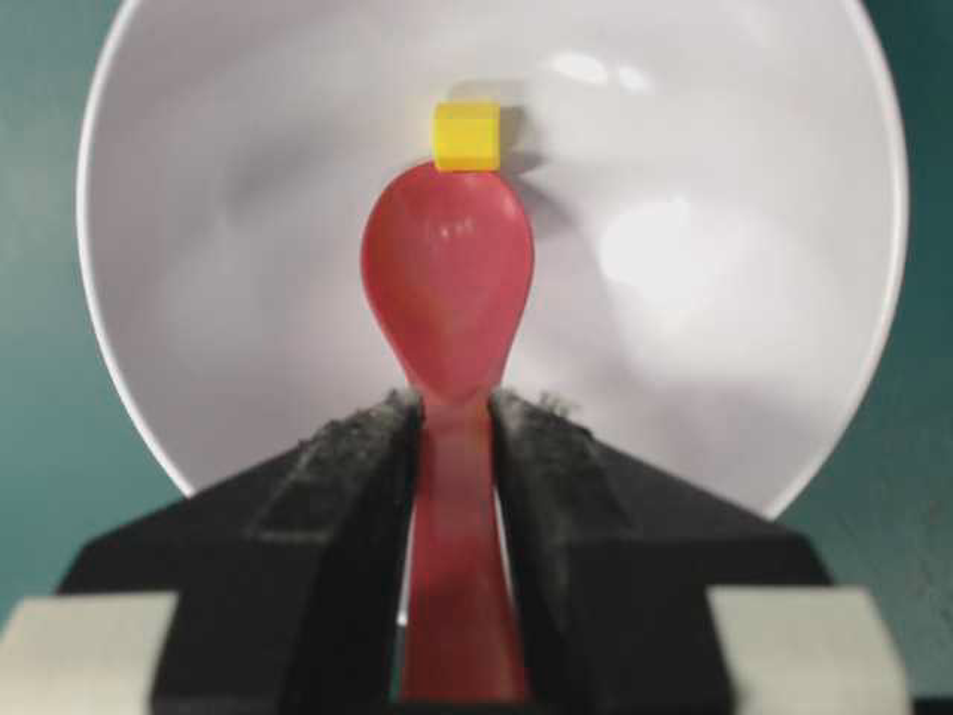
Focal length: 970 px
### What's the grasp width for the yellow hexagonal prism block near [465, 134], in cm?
It measures about 1.4 centimeters.

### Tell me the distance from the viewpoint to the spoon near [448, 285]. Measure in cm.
18.6 centimeters from the camera.

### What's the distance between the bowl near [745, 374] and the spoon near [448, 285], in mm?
About 64 millimeters apart.

